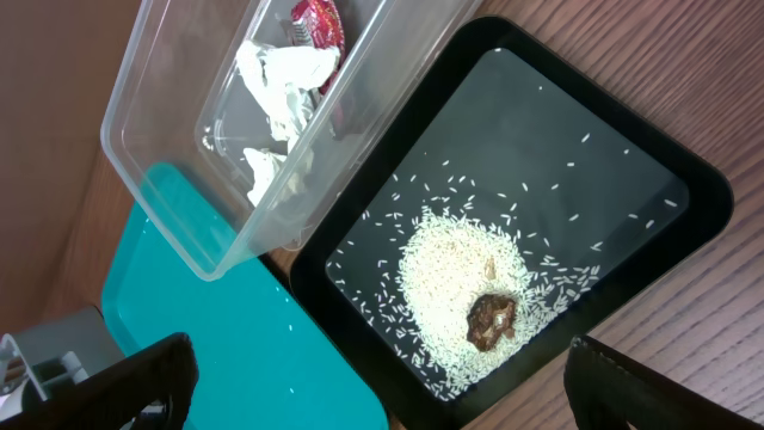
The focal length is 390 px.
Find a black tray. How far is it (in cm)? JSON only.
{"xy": [694, 184], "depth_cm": 23.0}
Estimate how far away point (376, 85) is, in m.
0.265
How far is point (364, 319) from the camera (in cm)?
36.0
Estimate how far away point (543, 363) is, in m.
0.280
